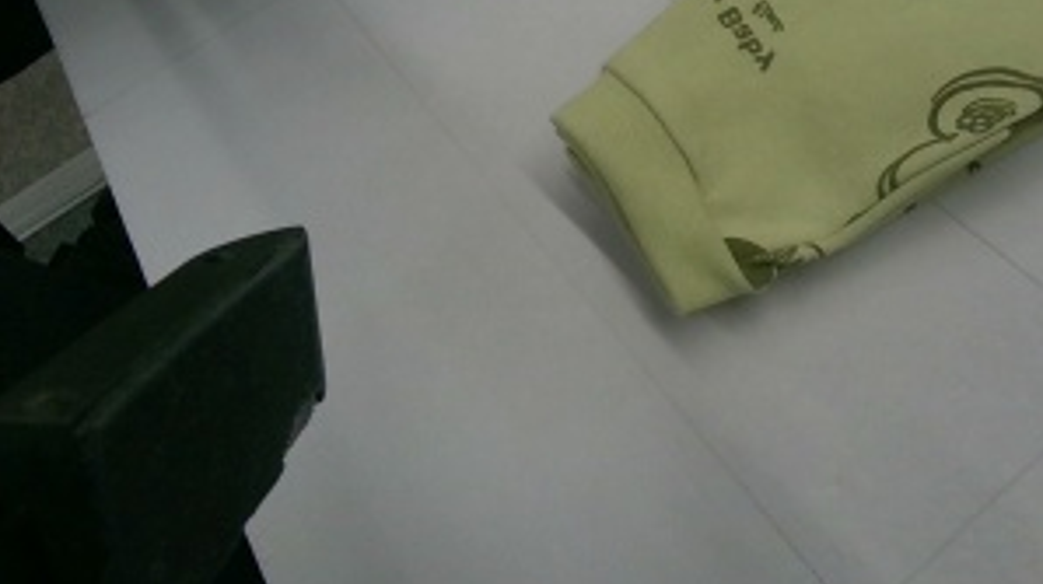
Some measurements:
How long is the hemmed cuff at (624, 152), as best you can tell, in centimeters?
It's 6.8 centimeters long.
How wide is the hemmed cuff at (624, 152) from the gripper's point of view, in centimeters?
Approximately 2.2 centimeters.
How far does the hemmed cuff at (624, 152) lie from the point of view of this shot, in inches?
That's 7.9 inches.
